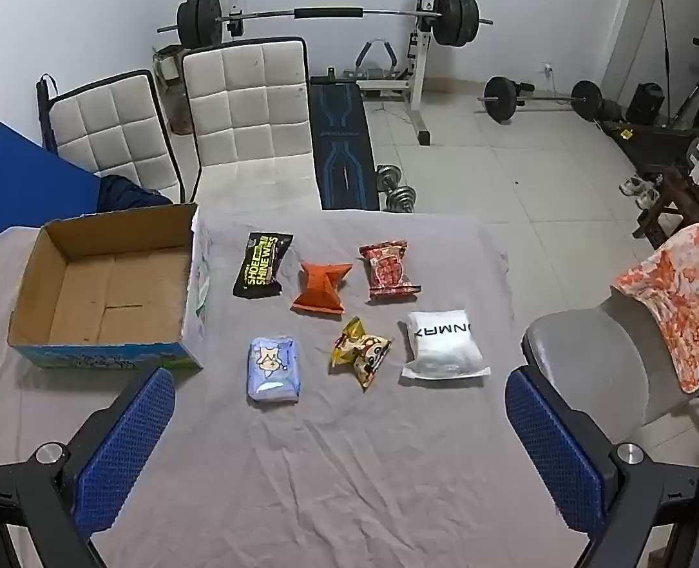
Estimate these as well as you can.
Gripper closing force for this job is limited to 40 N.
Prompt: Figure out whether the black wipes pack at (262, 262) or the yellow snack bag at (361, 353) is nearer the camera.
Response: yellow snack bag

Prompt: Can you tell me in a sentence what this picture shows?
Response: Two blue-padded gripper fingers reach over a cloth-covered table holding several small packets and an open cardboard box, with chairs and weightlifting gear in the background.

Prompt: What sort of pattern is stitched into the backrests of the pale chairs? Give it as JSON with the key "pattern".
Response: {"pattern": "grid of squares"}

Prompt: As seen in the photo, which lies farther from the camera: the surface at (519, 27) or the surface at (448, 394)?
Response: surface at (519, 27)

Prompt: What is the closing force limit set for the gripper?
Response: 40 N

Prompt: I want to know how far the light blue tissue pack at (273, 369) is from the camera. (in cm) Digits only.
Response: 56.4

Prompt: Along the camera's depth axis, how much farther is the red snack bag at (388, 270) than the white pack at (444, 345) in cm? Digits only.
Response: 10.0

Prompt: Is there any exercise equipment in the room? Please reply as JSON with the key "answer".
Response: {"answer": "yes"}

